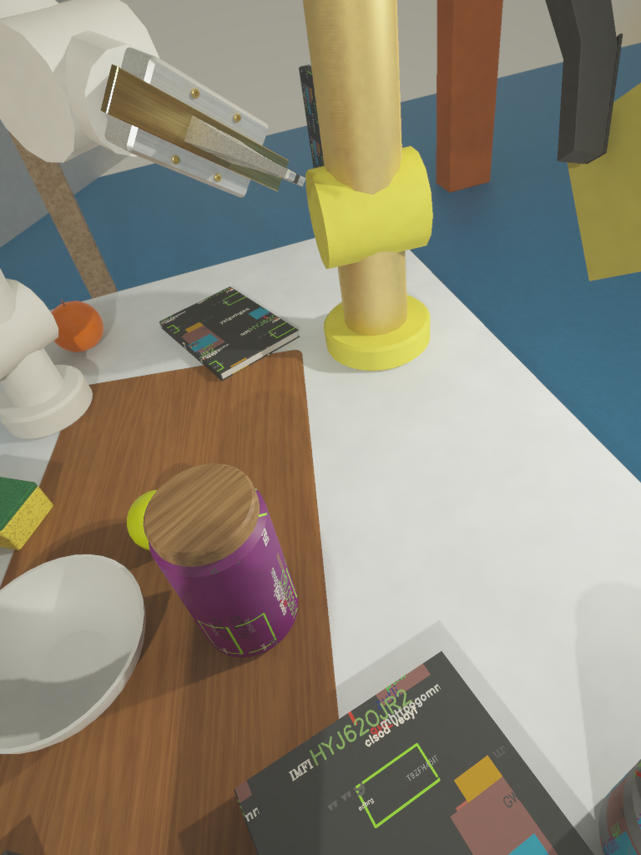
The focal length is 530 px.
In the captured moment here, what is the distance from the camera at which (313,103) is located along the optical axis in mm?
1739

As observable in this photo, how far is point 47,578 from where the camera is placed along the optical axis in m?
0.458

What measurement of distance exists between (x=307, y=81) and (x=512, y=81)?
12.126ft

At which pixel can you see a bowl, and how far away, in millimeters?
(65, 648), 446 millimeters

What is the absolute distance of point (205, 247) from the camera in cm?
302.3

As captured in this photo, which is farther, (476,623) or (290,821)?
(476,623)

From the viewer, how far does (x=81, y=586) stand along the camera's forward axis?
46.5 cm

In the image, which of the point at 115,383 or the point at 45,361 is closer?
the point at 45,361

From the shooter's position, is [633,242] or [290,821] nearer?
[633,242]

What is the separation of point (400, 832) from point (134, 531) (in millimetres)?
304

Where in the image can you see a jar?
[223,558]

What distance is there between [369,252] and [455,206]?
8.753 ft

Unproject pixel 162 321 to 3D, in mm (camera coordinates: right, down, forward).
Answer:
(-234, -156, 788)

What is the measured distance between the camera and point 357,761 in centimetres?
33.8

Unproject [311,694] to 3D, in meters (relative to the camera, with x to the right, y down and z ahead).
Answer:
(-0.006, 0.198, 0.395)

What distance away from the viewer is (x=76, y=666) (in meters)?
0.433

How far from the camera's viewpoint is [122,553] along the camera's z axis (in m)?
0.512

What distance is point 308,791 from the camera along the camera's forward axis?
1.083 ft

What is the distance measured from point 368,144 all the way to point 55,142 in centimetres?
27.0
